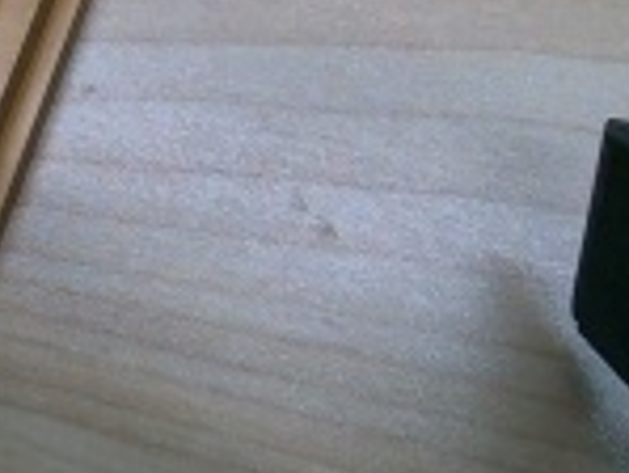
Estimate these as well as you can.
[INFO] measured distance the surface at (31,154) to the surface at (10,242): 1.2 cm.
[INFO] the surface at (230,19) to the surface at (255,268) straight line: 3.6 cm.
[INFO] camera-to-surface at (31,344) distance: 10.6 cm.
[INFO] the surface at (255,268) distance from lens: 11.2 cm.
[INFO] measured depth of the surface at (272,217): 11.5 cm.
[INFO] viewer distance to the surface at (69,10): 11.8 cm.
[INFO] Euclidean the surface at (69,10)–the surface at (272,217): 3.9 cm.
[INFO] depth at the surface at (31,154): 11.4 cm.
